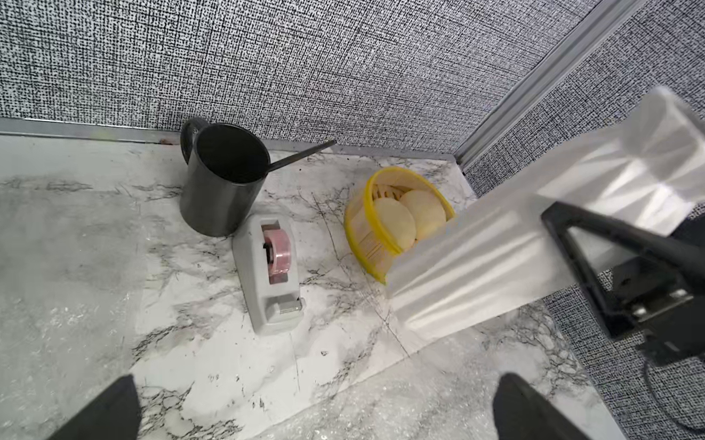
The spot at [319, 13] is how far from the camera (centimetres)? 42.0 cm
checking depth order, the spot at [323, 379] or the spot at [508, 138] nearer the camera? the spot at [323, 379]
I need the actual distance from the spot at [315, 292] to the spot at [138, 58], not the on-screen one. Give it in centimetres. 32.8 cm
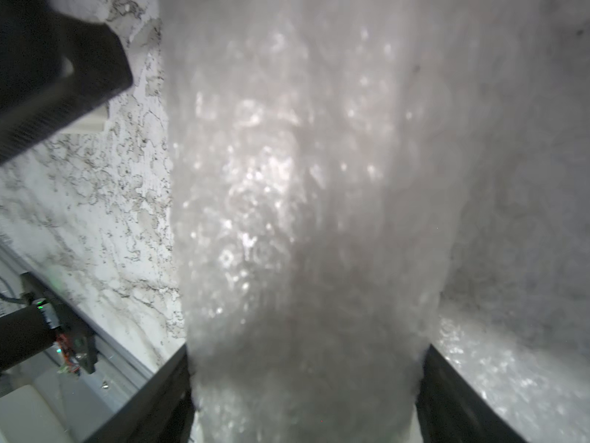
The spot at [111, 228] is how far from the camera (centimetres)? 23.9 cm
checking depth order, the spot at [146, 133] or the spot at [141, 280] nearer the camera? the spot at [146, 133]
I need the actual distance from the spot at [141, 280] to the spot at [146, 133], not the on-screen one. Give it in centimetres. 12.6 cm
